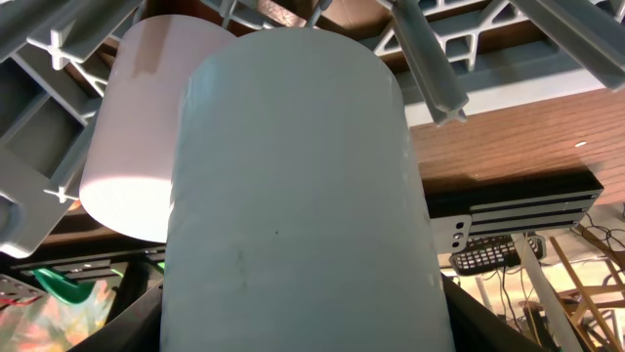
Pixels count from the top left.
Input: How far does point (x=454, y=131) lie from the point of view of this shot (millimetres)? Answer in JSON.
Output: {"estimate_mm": 232}
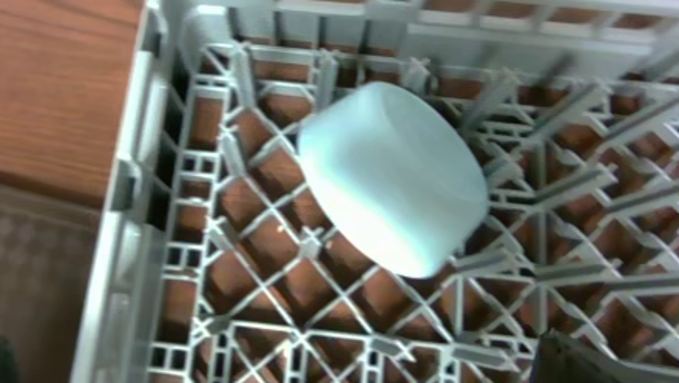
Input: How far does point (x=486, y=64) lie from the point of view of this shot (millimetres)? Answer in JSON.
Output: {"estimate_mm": 380}
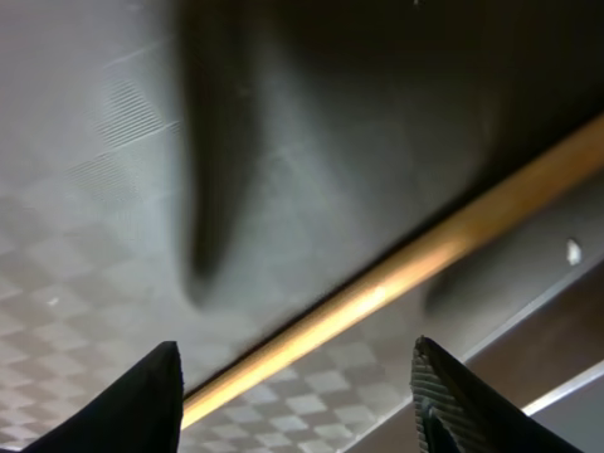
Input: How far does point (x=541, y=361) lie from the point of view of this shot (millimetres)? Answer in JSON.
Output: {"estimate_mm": 100}
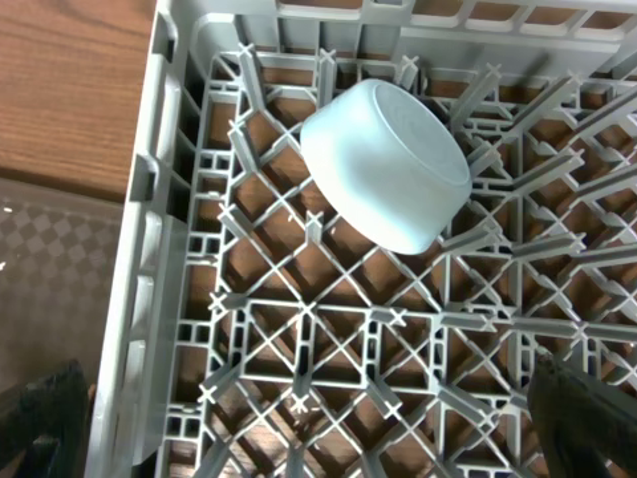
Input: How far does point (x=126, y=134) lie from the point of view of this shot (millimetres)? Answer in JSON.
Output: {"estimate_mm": 360}
